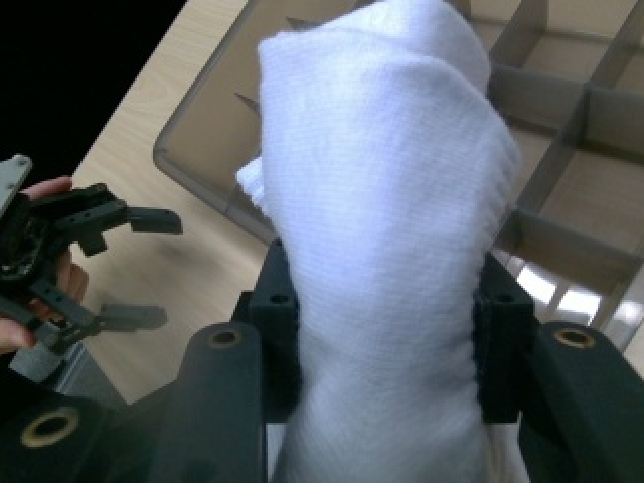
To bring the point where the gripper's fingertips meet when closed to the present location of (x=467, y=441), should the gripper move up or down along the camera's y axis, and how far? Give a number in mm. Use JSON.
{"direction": "down", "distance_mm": 26}

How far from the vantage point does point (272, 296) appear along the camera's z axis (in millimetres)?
79

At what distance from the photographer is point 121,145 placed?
484 millimetres

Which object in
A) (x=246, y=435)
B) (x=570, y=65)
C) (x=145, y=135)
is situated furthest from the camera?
(x=145, y=135)

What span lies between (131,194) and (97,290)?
0.332 ft

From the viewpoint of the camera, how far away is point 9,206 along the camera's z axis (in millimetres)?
284

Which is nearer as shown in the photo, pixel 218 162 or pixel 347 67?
pixel 347 67

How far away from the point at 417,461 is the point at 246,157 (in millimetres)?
319

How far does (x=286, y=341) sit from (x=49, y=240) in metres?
0.292

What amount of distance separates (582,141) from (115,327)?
1.033ft

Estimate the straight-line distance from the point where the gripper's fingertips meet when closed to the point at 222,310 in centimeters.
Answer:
25.3

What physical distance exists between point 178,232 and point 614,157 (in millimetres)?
298

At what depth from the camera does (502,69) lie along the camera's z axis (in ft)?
0.811

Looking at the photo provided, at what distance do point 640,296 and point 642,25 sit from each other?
184 mm

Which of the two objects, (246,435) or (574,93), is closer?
(246,435)

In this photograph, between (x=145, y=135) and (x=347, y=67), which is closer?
(x=347, y=67)

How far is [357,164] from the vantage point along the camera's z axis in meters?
0.068

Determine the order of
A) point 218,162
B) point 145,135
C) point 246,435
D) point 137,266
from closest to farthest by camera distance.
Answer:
point 246,435 → point 218,162 → point 137,266 → point 145,135

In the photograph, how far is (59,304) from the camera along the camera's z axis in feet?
0.929

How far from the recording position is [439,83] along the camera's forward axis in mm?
68

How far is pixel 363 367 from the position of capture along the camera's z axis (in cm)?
7.1

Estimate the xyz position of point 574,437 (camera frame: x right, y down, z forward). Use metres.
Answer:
(0.032, 0.025, 0.054)

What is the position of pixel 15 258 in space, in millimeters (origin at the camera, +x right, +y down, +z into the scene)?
(-199, 11, 286)

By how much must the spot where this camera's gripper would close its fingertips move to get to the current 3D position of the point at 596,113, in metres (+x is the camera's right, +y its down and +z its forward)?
(0.138, -0.078, 0.121)

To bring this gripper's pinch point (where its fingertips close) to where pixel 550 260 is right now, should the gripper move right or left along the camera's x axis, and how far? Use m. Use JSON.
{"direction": "right", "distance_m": 0.115}

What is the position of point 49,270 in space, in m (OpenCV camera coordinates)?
(-0.187, 0.020, 0.302)

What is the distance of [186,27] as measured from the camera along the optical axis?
0.497 meters
